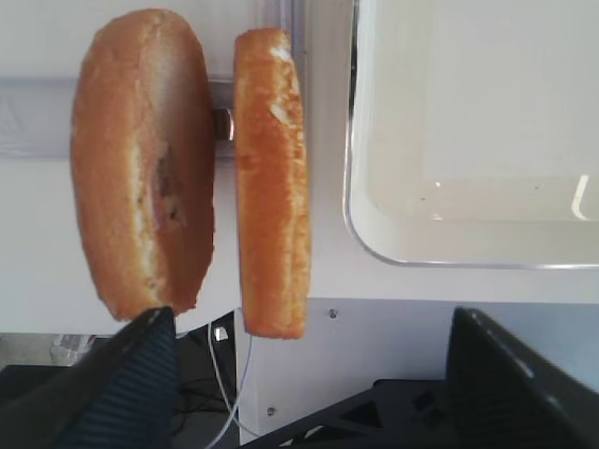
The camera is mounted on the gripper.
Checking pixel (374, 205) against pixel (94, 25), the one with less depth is pixel (94, 25).
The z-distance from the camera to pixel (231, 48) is 20.1cm.
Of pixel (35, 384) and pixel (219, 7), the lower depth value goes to pixel (219, 7).
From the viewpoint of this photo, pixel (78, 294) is 25.7cm away.
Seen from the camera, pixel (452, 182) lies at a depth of 22.6cm.
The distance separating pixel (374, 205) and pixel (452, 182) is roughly 3.5cm.
